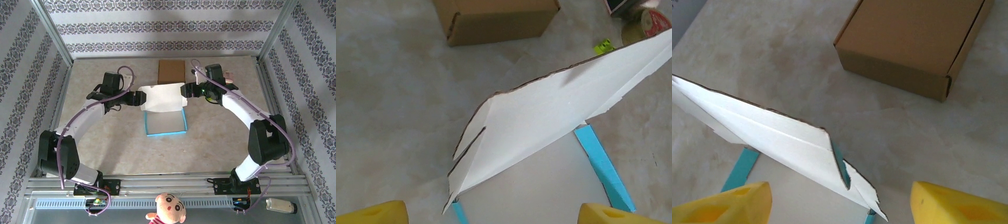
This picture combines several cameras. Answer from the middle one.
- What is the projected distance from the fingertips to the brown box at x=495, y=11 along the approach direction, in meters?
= 0.227
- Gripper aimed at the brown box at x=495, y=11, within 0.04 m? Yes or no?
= no
